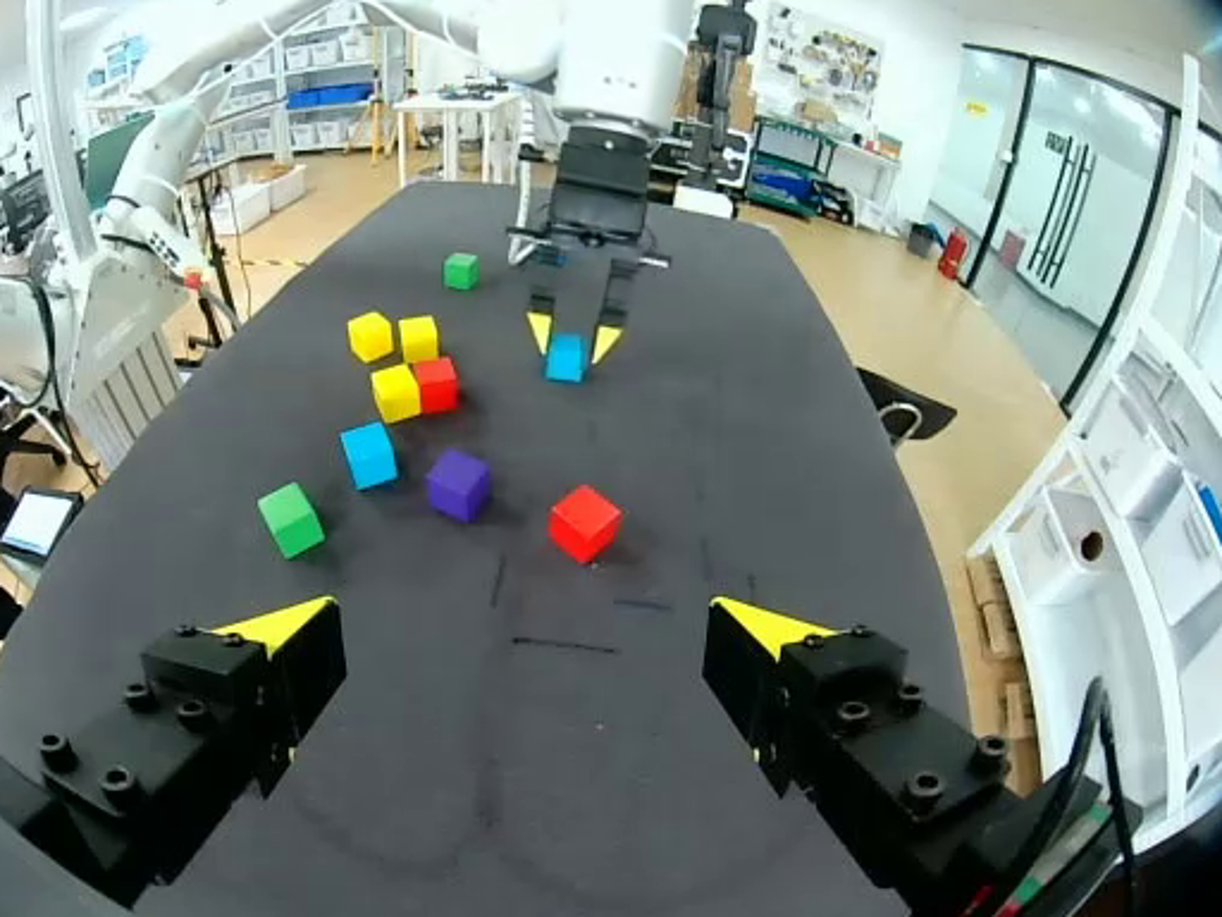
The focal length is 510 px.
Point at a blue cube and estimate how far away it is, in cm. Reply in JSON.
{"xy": [366, 445], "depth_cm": 32.1}
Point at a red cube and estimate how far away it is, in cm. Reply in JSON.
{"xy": [583, 524], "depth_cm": 29.0}
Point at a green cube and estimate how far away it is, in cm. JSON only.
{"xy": [292, 519], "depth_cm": 27.0}
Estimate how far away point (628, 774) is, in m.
0.204
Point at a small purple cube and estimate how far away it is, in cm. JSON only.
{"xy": [461, 481], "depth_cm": 30.5}
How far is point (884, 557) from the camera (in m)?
0.301
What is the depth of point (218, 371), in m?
0.418
